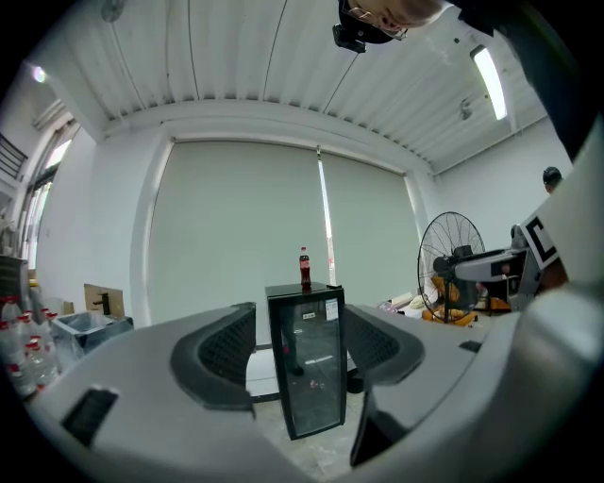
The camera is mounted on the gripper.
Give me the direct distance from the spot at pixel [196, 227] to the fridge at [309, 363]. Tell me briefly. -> approx 1.24 m
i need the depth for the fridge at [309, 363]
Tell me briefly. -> Close to 0.55 m.
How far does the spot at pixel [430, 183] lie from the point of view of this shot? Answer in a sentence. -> The spot at pixel [430, 183] sits about 2.21 m away.
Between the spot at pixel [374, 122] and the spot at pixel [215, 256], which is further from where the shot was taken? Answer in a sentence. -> The spot at pixel [374, 122] is deeper.
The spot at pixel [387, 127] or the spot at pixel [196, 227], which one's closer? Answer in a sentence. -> It's the spot at pixel [196, 227].
